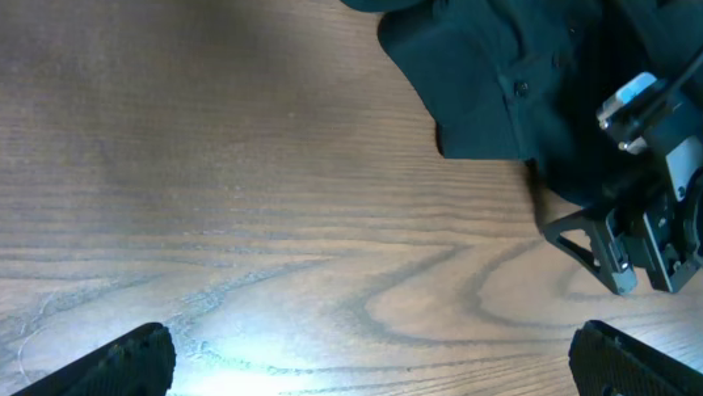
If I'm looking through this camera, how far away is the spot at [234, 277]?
The camera is 0.270 meters from the spot at [234, 277].
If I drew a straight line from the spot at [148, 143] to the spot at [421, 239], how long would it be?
Estimated: 0.193 meters.
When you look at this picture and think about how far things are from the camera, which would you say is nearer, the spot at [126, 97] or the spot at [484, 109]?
The spot at [126, 97] is closer.
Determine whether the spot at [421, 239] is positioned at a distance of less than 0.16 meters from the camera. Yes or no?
no
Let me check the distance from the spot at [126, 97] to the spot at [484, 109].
Best guess: 0.243 meters.
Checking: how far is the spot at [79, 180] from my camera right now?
Maybe 0.245 meters.
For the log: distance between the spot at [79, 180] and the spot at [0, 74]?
0.067 meters or so.
